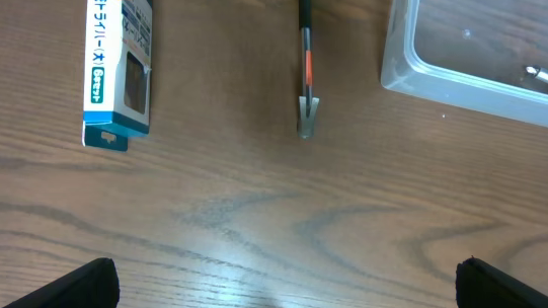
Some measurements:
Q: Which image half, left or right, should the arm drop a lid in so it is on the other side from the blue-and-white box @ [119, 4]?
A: Right.
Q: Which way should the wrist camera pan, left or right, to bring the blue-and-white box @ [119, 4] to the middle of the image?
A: Left.
